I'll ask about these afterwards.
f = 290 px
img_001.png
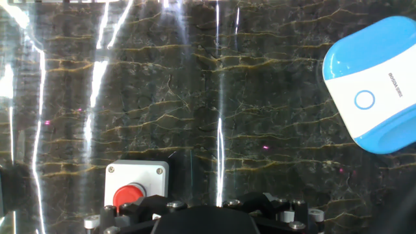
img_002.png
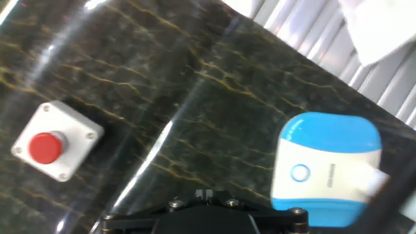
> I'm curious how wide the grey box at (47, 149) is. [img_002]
7 cm
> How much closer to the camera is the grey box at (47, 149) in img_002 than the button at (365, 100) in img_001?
8 cm
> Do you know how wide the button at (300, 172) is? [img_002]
3 cm
